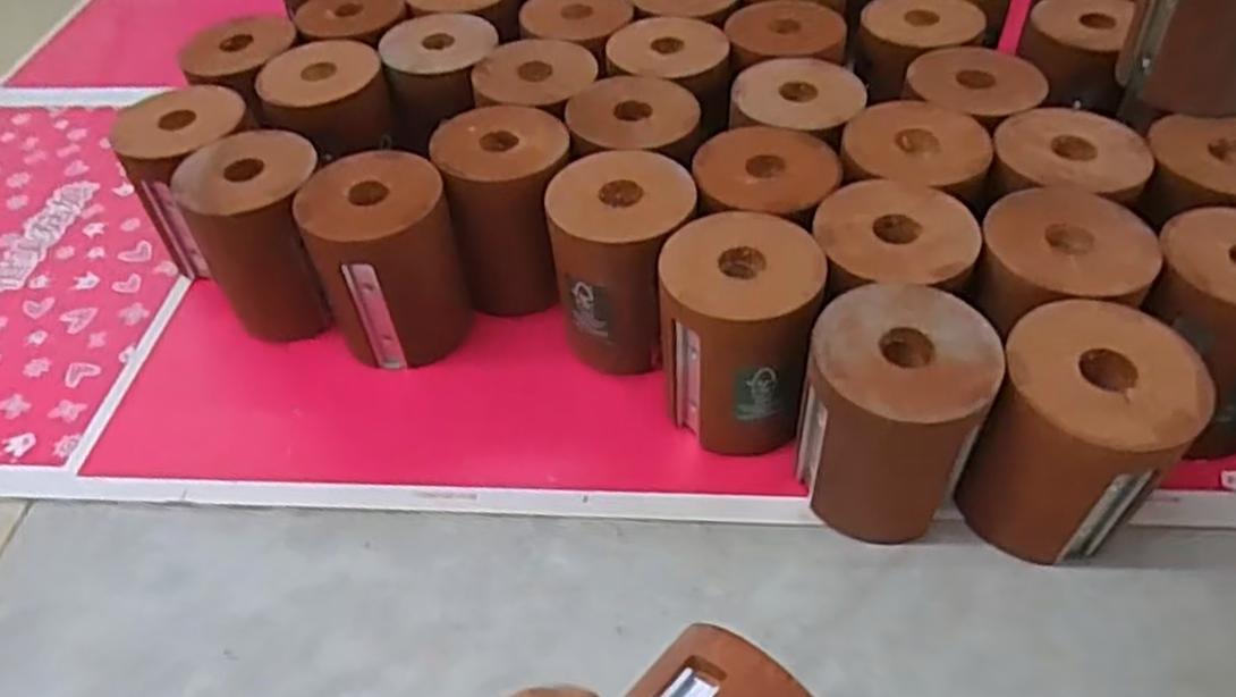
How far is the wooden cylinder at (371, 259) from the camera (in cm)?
50.9
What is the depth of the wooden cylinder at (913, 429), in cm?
41.0
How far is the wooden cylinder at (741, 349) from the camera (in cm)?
45.1
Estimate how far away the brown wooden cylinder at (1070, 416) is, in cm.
39.7
